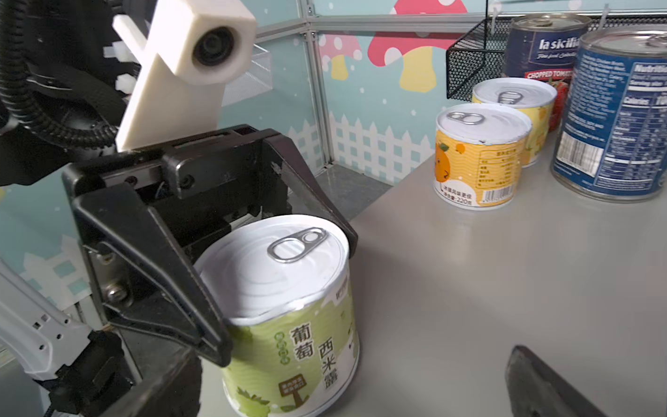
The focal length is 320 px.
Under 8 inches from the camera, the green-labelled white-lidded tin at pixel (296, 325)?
yep
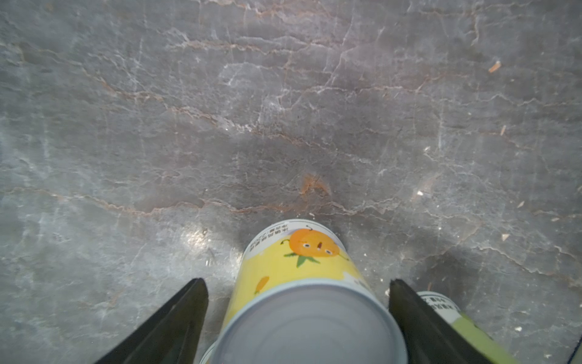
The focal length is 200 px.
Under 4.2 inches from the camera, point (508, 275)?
nope
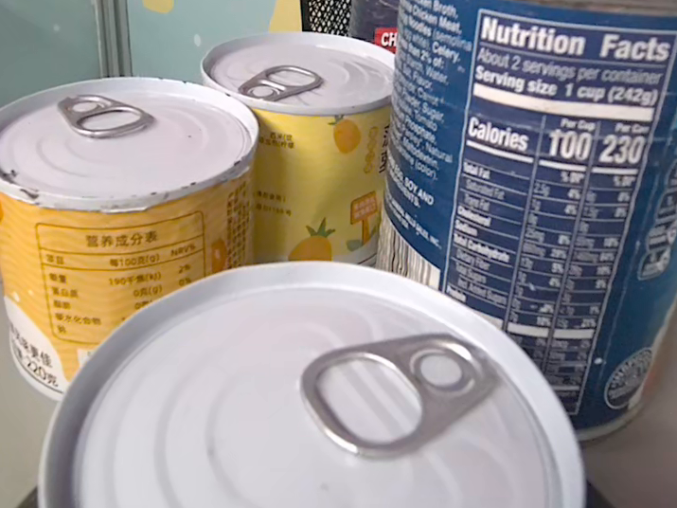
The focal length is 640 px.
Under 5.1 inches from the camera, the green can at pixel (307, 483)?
yep
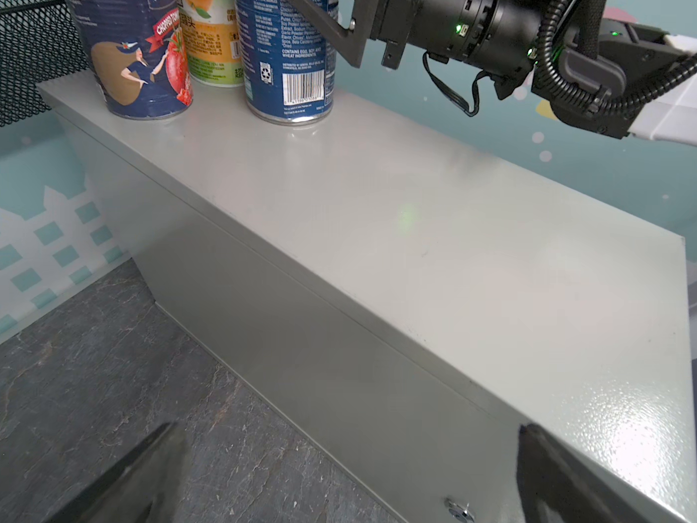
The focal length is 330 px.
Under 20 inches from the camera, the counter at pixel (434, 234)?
yep
